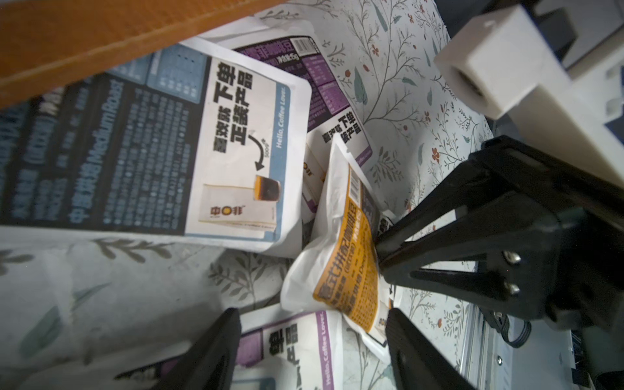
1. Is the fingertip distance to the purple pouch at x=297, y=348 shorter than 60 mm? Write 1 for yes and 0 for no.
1
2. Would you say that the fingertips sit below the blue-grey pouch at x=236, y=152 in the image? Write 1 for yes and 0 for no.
1
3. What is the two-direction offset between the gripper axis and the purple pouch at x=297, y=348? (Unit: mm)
left by 8, then down by 34
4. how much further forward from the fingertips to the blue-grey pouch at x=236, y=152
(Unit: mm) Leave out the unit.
35
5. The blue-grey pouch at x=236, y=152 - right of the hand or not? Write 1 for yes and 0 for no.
0
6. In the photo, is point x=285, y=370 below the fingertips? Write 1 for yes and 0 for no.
1
